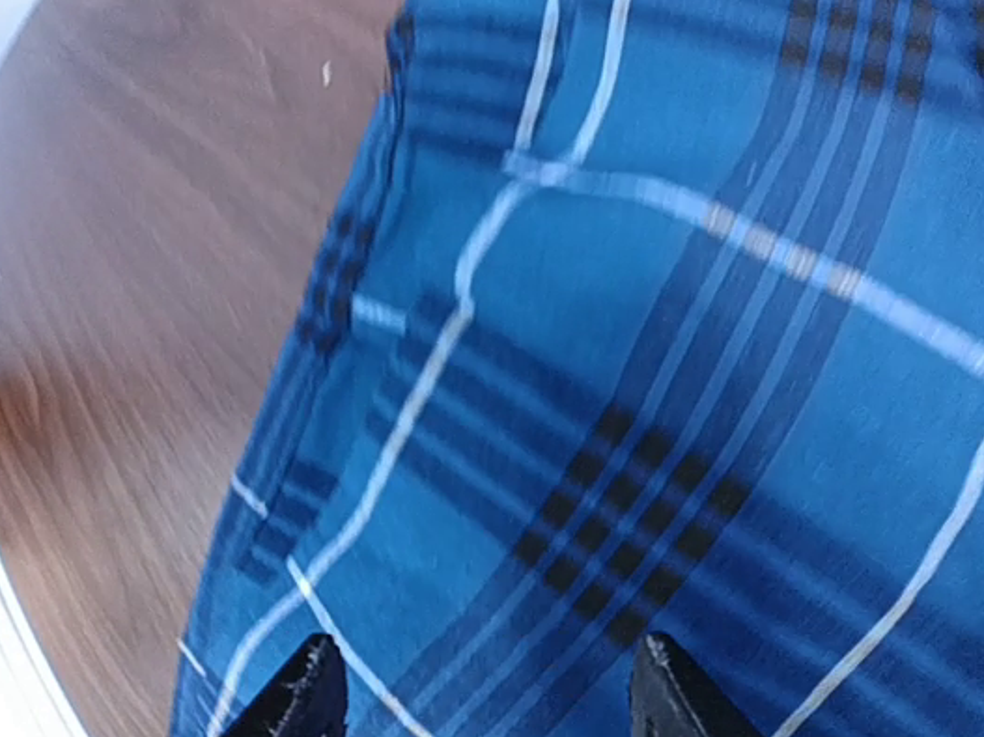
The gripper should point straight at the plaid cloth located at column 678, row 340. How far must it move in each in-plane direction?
Correction is 36 mm right and 39 mm up.
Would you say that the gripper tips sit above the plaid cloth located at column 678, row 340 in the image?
No.
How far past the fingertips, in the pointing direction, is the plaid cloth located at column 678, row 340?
Roughly 44 mm ahead of the tips.
